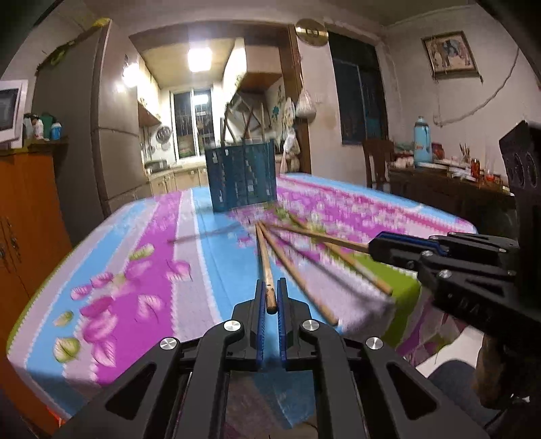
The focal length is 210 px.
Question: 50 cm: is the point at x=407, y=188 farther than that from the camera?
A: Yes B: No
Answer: A

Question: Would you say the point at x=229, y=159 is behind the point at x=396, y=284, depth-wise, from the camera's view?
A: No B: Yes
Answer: B

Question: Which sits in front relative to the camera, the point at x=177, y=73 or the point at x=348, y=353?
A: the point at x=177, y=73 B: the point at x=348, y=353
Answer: B

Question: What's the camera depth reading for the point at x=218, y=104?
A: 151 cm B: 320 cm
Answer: B

